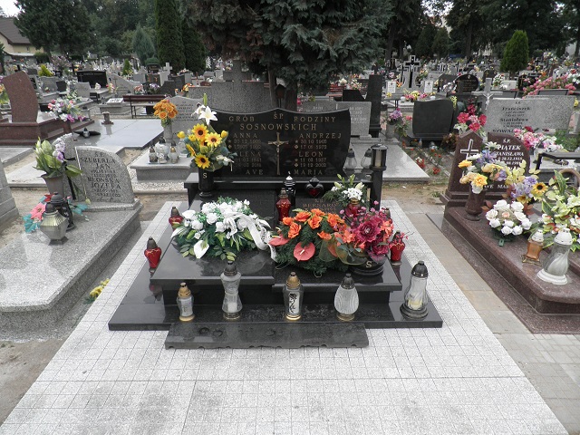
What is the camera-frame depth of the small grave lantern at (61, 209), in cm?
333.0
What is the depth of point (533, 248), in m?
2.81
